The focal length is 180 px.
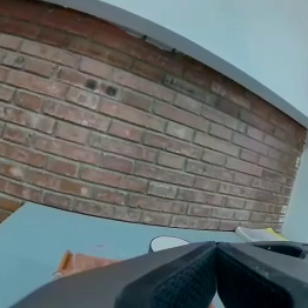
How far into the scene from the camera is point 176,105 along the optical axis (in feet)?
2.152

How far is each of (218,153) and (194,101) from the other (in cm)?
23.4

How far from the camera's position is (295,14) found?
0.571 metres

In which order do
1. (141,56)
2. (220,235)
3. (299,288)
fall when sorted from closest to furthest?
(299,288) → (141,56) → (220,235)

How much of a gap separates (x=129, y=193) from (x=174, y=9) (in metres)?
0.637

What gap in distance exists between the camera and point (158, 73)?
2.079ft

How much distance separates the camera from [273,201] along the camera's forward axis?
2.560 feet

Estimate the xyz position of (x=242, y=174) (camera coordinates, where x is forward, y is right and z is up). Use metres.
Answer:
(0.731, 0.397, -0.095)

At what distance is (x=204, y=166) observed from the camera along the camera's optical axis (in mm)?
693

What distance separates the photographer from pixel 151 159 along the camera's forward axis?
2.146ft

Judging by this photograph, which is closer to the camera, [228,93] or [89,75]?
[89,75]

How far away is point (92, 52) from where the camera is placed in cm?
58.9

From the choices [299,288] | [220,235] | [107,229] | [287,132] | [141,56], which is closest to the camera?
[299,288]

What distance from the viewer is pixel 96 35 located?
1.919 ft

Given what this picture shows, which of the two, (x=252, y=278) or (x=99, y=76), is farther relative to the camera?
(x=99, y=76)

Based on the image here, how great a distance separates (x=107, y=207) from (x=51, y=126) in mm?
330

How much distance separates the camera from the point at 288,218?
0.779 m

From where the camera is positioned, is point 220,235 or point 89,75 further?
point 220,235

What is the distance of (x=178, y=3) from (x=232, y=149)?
0.601 metres

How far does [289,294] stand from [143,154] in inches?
24.31

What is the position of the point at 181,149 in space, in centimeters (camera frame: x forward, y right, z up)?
(67.2, 10.3, 1.6)

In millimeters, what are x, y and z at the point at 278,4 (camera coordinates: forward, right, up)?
(550, 517, 733)

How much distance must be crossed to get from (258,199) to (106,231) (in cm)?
69.4
